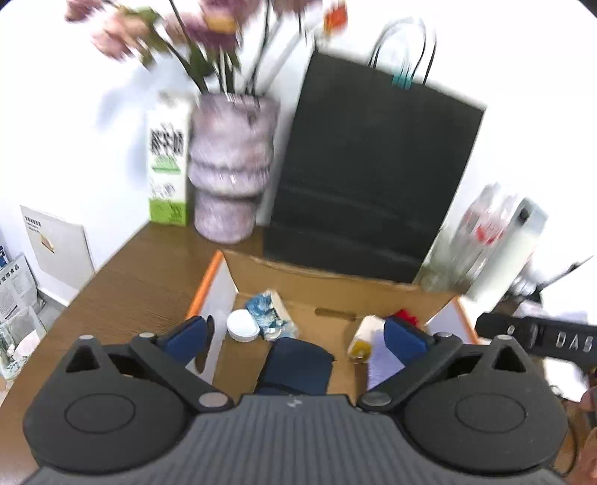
Prompt: Which is farther away in this picture, the blue-patterned packet @ <266, 309> or the green-white carton @ <165, 164>?
Response: green-white carton

Prompt: What is the distance between the camera and the black paper bag @ <377, 171>, in mm? Digits only.
Response: 362

Prompt: Along the viewing direction, how far away is the open cardboard box @ <335, 287>, in mm? Digits only.
Response: 348

Prompt: Estimate the camera's range to the white round jar @ <242, 325>. (Unit: mm) Digits only.
Response: 309

Prompt: So how far away from us is the dark blue cloth @ <299, 365> in this picture, in mm? Digits only.
Response: 261

Prompt: Please report the distance between the lens and point <314, 309>. (Unit: mm) Digits only.
Response: 371

Prompt: How far from the blue-patterned packet @ <266, 309> is the black paper bag @ <377, 171>, in mm? Digits only.
Response: 233

